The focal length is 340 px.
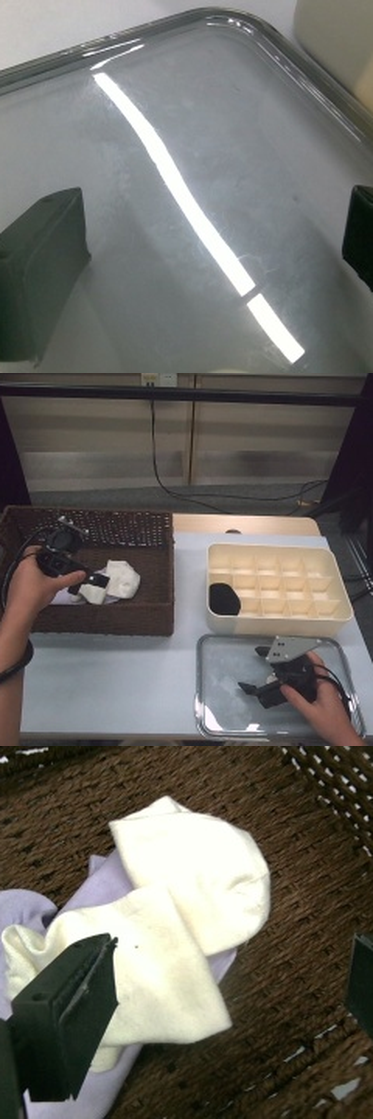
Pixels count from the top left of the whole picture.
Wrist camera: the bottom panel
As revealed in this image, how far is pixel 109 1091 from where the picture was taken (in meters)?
0.165

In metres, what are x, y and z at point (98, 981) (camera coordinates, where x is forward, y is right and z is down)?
(0.083, -0.021, 0.012)

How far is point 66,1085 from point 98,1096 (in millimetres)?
109

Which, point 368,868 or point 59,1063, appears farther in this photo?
point 368,868

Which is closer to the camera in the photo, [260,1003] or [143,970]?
[143,970]

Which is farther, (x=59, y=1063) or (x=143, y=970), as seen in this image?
(x=143, y=970)

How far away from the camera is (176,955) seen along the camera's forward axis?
0.542ft

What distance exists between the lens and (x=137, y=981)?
161 mm

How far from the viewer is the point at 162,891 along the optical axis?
0.567 feet

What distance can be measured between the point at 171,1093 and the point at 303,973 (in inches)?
4.08

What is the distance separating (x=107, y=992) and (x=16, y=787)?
188 mm

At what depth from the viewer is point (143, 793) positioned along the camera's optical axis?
227 millimetres

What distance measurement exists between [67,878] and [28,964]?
0.067 meters

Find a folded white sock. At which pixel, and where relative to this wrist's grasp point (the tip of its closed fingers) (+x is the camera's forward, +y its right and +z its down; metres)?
(181, 940), offset (0.054, -0.017, -0.003)

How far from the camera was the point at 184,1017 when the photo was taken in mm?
158

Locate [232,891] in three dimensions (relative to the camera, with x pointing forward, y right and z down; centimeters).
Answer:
(19.0, 2.6, -2.3)

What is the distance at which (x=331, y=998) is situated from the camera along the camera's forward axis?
202 mm

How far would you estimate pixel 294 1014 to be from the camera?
197mm
